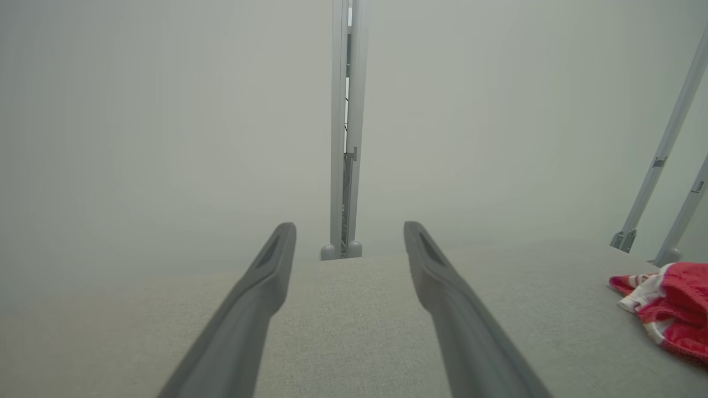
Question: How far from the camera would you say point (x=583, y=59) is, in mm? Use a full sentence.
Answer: From the viewpoint of this photo, point (x=583, y=59) is 697 millimetres away.

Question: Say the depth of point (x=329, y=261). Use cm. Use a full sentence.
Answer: Relative to the camera, point (x=329, y=261) sits at a depth of 45.3 centimetres.

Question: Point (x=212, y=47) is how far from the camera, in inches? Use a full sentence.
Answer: The z-distance from the camera to point (x=212, y=47) is 20.7 inches.

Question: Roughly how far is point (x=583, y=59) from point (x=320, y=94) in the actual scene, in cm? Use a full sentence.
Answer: A straight line from point (x=583, y=59) to point (x=320, y=94) would be 71.2 centimetres long.

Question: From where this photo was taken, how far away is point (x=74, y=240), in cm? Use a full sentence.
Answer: Point (x=74, y=240) appears at a camera distance of 59.4 centimetres.

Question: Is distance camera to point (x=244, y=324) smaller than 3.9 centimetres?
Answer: Nope.

